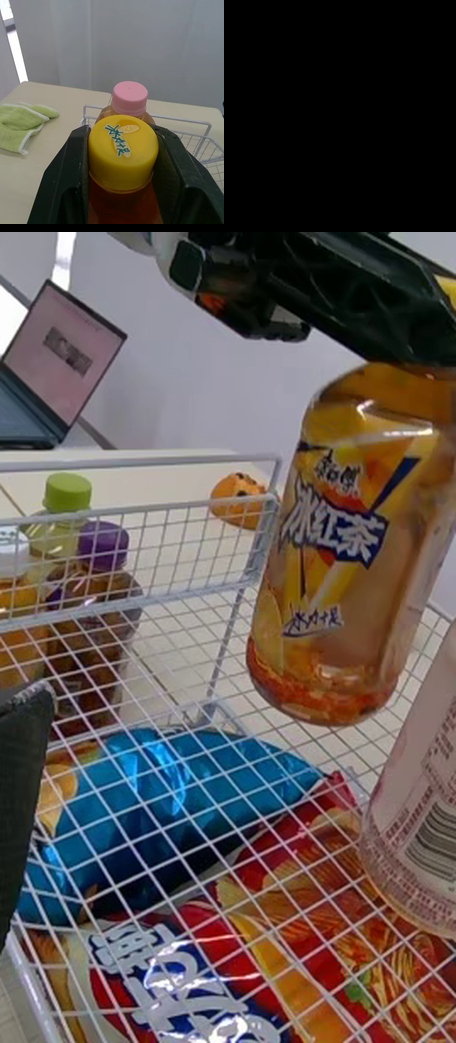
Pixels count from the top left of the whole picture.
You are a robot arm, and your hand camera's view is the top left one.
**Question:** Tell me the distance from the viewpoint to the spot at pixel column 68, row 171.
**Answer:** 2.4 in

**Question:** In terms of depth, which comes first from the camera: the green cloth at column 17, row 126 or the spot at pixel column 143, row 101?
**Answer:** the spot at pixel column 143, row 101

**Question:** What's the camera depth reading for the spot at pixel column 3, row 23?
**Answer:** 26.4 in

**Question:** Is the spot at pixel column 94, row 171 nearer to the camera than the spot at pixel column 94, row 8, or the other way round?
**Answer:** the spot at pixel column 94, row 171

